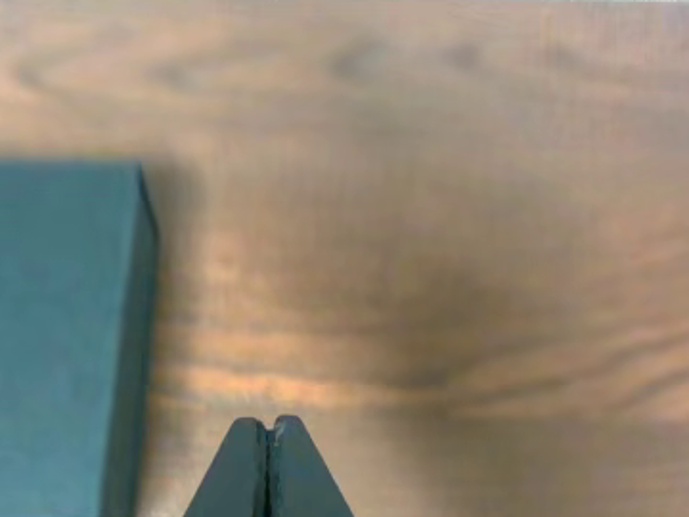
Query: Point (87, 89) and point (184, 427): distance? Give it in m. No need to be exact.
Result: 0.26 meters
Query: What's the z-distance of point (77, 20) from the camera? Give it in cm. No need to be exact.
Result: 46 centimeters
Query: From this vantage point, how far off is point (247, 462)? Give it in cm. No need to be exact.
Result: 8 centimeters
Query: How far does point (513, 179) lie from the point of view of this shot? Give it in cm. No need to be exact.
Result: 44 centimeters
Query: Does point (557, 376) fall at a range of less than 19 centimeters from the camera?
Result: no
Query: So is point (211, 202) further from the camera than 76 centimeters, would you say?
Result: no
